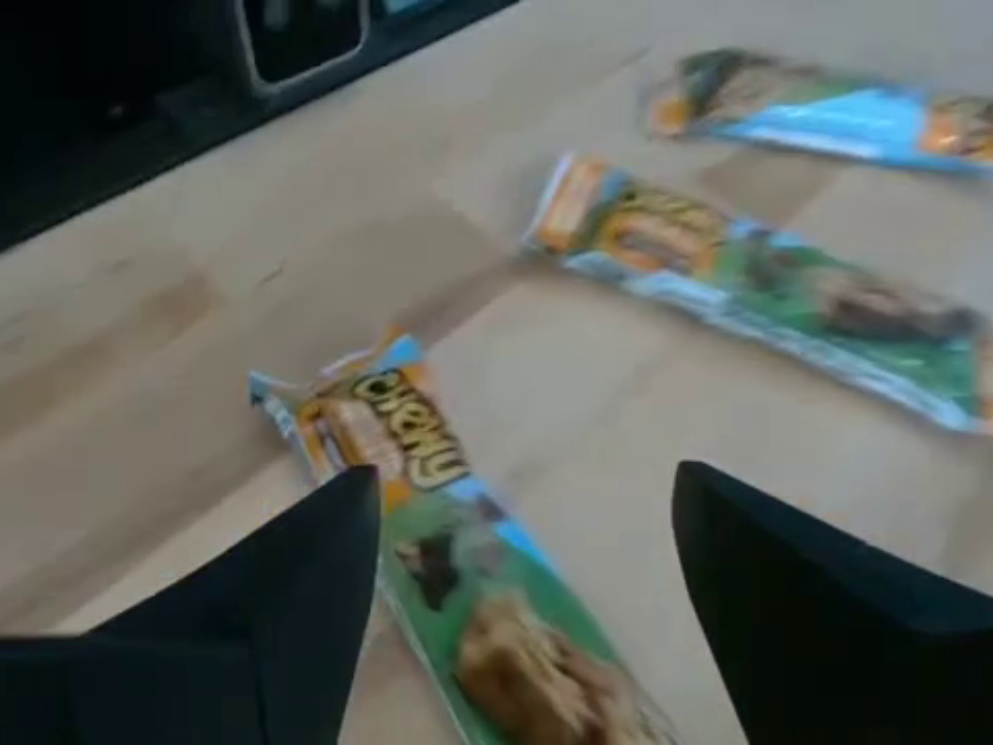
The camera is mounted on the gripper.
Need to align with the green-tan granola bar at <454, 565>: what's my horizontal and vertical correction in cm?
Left by 1.3 cm / down by 2.2 cm
From the fingertips, how far forward (along the gripper axis) is the green-tan granola bar at <454, 565> in cm?
1.0 cm
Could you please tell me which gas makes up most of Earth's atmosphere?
Nitrogen.
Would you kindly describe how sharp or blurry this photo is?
The photo is rather blurry overall, with soft details.
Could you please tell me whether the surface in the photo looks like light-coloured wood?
Yes, it does.
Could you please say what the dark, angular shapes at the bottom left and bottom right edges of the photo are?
They appear to be the fingers of the gripper that the camera is mounted on.
